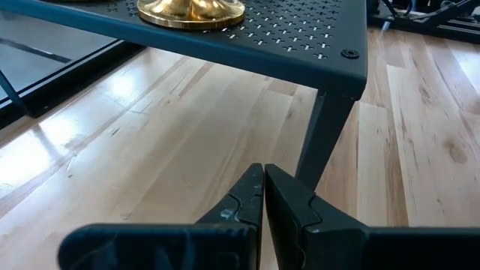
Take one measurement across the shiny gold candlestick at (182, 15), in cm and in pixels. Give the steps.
Actual size ~ 6.0 cm
Edge pixels: (139, 15), (244, 15)
Size in the image = 244 - 139 = 105 px
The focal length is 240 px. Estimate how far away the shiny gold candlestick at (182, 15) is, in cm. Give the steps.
Depth = focal length * actual size / size in the image = 240 * 6.0 / 105 = 13.7 cm
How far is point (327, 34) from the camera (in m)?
0.14
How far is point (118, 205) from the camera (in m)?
0.20
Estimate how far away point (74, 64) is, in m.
0.31
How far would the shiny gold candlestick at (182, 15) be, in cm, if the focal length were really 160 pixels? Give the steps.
Depth = focal length * actual size / size in the image = 160 * 6.0 / 105 = 9.1 cm
